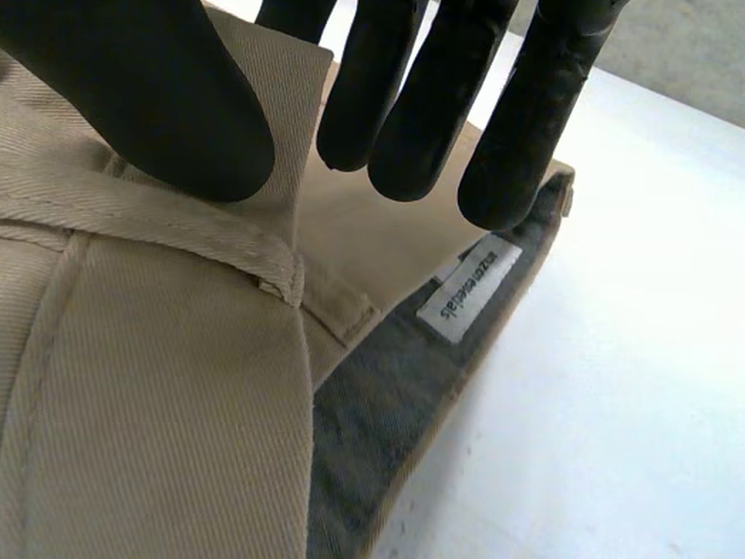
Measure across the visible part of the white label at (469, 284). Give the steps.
Real size ≈ 1.7 cm
Edge pixels: (453, 272), (489, 298)
Size in the image = √((489 − 453)² + (298 − 272)²) = 44 px
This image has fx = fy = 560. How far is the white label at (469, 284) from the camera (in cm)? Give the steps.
Depth = focal length × real size ÷ size in the image = 560 × 1.7 ÷ 44 = 21.6 cm
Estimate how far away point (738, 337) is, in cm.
24.2
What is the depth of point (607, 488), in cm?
16.3
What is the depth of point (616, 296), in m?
0.243
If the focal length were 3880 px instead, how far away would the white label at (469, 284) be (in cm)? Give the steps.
Depth = focal length × real size ÷ size in the image = 3880 × 1.7 ÷ 44 = 149.9 cm
